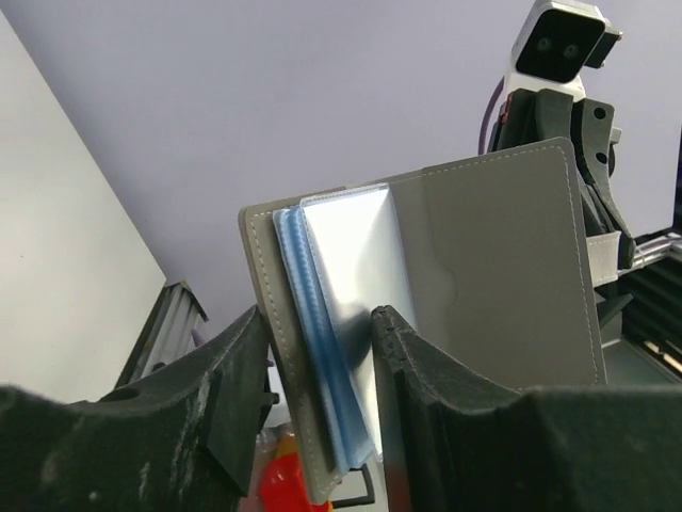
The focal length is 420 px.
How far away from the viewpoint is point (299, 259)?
0.414 ft

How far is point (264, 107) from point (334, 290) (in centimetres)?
57.3

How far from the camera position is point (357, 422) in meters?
0.140

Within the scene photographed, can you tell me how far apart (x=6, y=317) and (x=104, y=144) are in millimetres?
359

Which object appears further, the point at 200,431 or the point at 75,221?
the point at 75,221

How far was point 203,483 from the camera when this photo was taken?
2.81 inches

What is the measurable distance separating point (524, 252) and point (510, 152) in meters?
0.039

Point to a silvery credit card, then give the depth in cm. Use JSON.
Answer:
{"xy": [358, 268], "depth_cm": 14.2}

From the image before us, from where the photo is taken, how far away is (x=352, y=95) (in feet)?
2.131

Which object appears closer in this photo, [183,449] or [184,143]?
[183,449]

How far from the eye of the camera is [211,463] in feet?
0.241

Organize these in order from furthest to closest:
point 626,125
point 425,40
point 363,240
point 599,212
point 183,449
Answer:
point 626,125 → point 425,40 → point 599,212 → point 363,240 → point 183,449

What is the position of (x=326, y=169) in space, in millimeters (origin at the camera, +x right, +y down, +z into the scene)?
(-28, -153, 693)

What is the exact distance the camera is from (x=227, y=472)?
0.082m

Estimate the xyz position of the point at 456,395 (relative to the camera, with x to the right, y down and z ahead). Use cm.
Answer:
(1.9, 2.3, 7.1)

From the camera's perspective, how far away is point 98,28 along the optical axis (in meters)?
0.559

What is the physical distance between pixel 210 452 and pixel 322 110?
0.640 metres

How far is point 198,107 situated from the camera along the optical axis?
0.622 m
